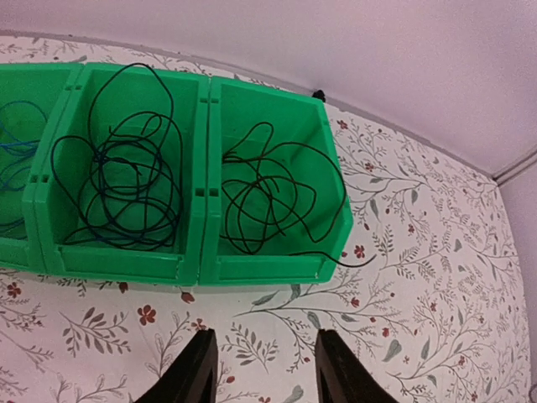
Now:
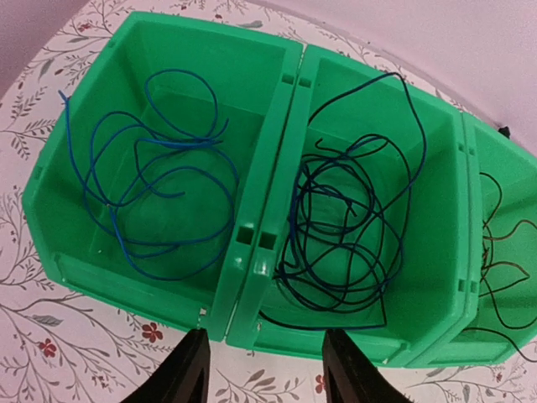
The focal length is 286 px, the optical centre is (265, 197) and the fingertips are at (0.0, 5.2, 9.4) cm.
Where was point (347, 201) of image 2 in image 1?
[132, 164]
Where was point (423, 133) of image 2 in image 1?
[171, 98]
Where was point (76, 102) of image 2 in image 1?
out of view
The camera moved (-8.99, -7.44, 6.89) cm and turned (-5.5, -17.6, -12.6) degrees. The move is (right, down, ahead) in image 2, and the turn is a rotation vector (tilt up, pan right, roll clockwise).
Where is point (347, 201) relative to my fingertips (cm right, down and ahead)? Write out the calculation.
In image 1: (132, 164)
Lens distortion: too large to triangulate
Depth by eye: about 19.6 cm
Right of the camera: about 5.8 cm
Down from the camera: about 0.2 cm
Offset = (right, down, depth) - fingertips = (5.8, 0.2, 19.6) - (0.0, 5.2, 9.4) = (5.8, -5.0, 10.2) cm
Is that point where the fingertips would close? no
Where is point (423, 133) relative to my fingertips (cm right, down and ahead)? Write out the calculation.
In image 1: (171, 98)
Lens distortion: too large to triangulate
Depth by eye: about 16.3 cm
Right of the camera: about 10.2 cm
Down from the camera: about -4.1 cm
Offset = (right, down, depth) - fingertips = (10.2, -4.1, 16.3) - (0.0, 5.2, 9.4) = (10.2, -9.3, 6.9) cm
Is that point where the fingertips would close? no
